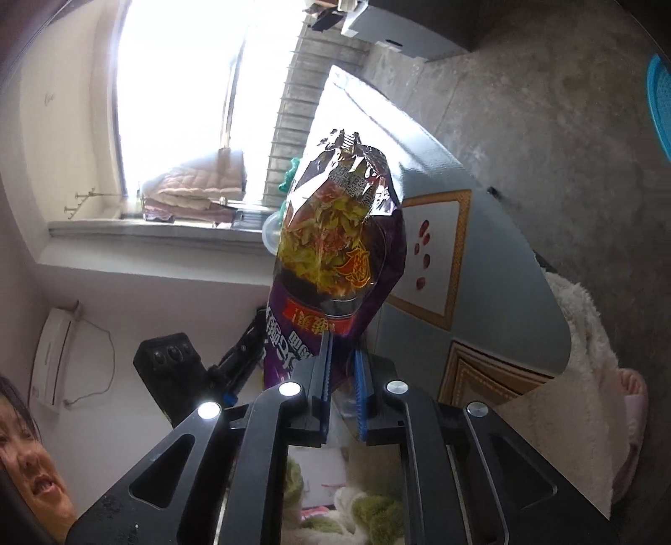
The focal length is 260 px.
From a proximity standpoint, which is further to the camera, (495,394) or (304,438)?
(495,394)

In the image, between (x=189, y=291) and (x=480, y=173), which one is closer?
(x=480, y=173)

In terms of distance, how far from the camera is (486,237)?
108 mm

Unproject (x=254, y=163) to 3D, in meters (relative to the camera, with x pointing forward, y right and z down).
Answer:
(2.174, -0.842, -1.072)

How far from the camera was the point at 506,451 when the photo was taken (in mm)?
50

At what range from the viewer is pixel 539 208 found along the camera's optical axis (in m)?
0.438

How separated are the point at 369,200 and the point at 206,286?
146.0 cm

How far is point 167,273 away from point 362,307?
153.3 centimetres

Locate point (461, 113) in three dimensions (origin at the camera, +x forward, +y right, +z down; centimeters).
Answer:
(66.0, 39.0, -53.8)

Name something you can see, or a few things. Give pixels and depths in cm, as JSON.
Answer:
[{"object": "bag", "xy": [340, 235], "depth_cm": 12.4}]

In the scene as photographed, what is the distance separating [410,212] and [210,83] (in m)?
2.348

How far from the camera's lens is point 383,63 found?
1.233 metres

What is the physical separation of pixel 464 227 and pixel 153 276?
5.209 feet

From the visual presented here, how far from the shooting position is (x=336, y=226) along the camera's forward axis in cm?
12.5

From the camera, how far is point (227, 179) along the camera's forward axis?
1.804 meters

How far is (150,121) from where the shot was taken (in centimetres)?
152.9

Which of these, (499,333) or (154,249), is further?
(154,249)

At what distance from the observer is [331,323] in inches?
4.94
